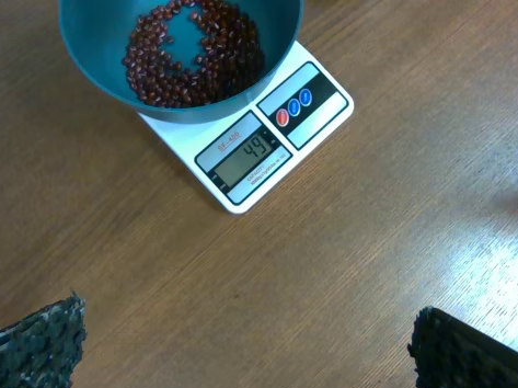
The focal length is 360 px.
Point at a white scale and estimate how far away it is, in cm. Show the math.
Position in the image: (240, 151)
Edges: (188, 168), (312, 54)
Size in the image = √((312 − 188)² + (168 − 54)²) = 168 px
True size ≈ 15.5 cm
Distance = focal length × true size ÷ size in the image = 360 × 15.5 ÷ 168 = 33.2 cm
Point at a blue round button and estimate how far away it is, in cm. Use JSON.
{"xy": [306, 94], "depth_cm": 32.3}
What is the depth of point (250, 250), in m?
0.311
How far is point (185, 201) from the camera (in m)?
0.319
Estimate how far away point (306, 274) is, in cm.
30.8
